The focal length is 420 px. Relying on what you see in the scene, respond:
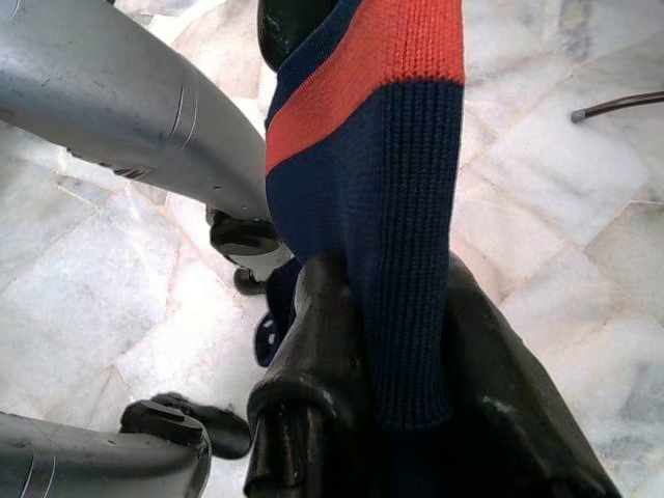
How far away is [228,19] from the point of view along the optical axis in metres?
1.040

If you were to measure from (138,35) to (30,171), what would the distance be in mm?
850

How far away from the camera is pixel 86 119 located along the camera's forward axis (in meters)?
0.227

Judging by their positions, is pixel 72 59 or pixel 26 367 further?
pixel 26 367

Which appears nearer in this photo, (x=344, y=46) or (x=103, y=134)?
(x=344, y=46)

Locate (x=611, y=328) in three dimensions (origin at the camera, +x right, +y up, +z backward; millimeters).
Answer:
(519, -158, -773)

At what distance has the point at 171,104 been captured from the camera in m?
0.255

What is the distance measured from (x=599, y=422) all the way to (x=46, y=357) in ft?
3.263

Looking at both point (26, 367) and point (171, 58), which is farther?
point (26, 367)

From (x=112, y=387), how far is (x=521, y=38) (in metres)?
1.174

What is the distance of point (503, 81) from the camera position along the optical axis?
972 millimetres

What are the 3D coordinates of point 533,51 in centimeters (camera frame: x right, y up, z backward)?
(48.5, 46.3, -100.1)

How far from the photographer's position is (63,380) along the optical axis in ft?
2.449

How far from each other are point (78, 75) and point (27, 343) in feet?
2.491

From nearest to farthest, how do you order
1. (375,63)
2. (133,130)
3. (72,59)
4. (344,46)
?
(375,63), (344,46), (72,59), (133,130)

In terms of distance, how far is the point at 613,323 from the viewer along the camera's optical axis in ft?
2.545

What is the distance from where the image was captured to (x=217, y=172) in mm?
309

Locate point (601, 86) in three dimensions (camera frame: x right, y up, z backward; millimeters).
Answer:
(621, 363, -961)

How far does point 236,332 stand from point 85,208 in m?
0.422

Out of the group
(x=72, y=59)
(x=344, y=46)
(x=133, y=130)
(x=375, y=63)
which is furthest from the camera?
(x=133, y=130)

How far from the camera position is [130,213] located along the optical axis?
0.852m

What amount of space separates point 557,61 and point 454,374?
45.52 inches

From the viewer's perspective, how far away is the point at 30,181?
0.887 metres
